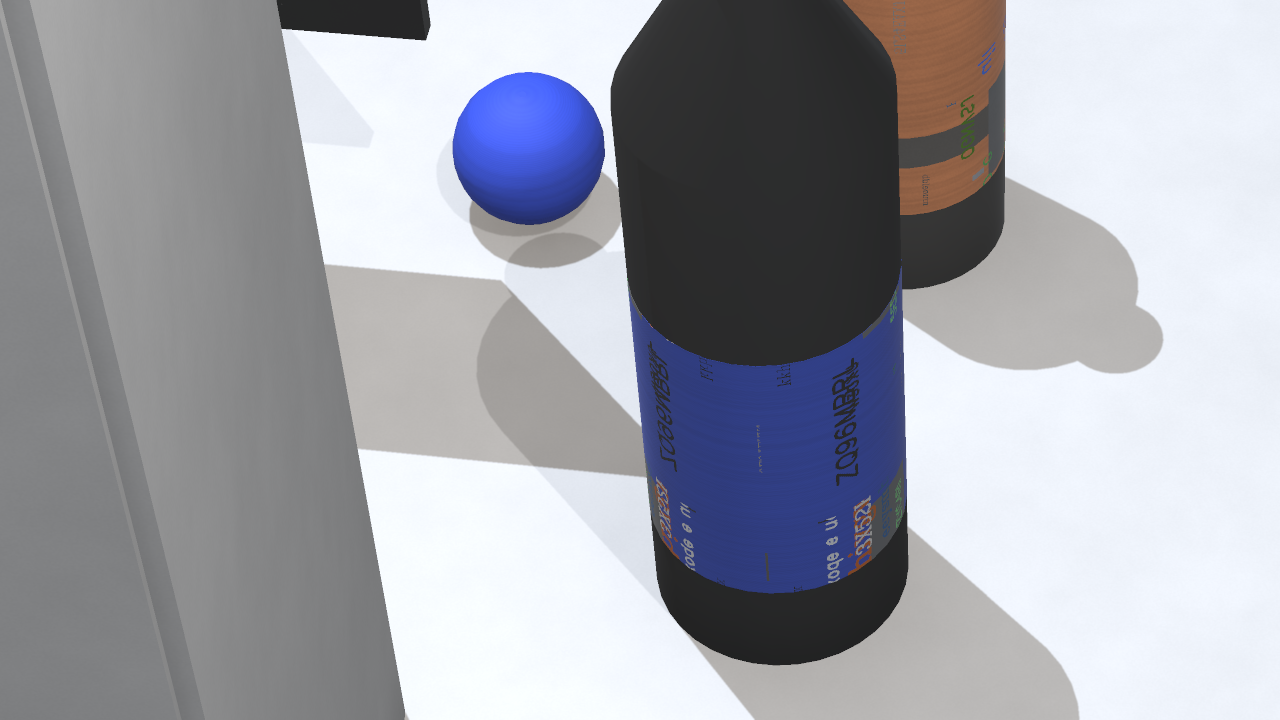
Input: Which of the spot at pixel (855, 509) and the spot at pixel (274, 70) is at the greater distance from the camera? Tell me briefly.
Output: I'd go with the spot at pixel (855, 509).
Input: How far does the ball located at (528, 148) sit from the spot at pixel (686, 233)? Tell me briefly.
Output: Looks like 0.26 meters.
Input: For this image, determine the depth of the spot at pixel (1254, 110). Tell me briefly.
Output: About 1.54 meters.
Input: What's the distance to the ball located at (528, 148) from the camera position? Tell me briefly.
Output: About 1.48 meters.
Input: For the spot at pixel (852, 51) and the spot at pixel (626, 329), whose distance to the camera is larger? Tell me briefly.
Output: The spot at pixel (626, 329) lies farther out.
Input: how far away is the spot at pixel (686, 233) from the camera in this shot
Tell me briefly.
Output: Its depth is about 1.23 meters.
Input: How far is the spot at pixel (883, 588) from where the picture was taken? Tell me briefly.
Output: Close to 1.38 meters.
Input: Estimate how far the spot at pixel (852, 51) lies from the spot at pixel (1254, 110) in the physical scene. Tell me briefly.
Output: I'd say 0.37 meters.
